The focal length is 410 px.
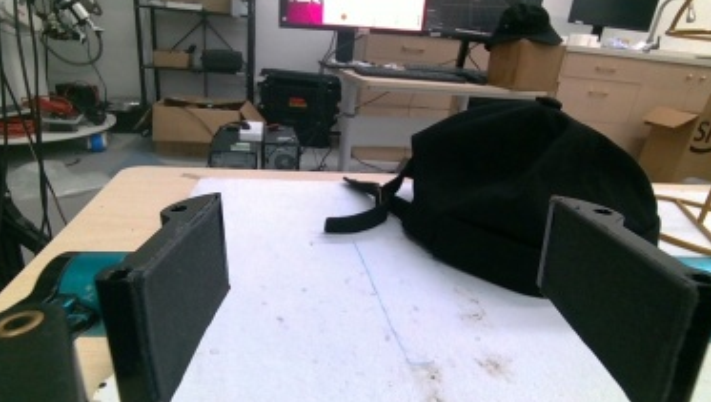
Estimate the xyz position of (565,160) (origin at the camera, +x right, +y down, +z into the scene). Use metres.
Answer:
(0.138, -0.026, 0.276)

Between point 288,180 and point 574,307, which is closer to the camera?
point 574,307

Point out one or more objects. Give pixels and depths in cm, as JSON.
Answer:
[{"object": "black cap", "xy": [519, 193], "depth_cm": 26.7}]

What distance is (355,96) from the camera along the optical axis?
5.865ft

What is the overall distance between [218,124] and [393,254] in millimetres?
2234

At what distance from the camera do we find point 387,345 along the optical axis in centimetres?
21.3

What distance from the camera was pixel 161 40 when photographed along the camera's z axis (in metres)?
2.874

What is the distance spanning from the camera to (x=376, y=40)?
2455 millimetres

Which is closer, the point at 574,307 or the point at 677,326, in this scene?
the point at 677,326

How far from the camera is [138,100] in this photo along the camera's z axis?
8.995 ft

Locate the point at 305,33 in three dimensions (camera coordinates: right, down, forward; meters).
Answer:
(-0.349, -1.177, 2.867)

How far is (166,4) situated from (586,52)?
270.3cm

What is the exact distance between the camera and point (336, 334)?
0.217m

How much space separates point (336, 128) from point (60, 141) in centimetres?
168.2

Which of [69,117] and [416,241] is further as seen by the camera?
[69,117]

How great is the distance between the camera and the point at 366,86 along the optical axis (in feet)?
4.592

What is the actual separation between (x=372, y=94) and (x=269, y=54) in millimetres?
860

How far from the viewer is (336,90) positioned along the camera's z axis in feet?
8.833
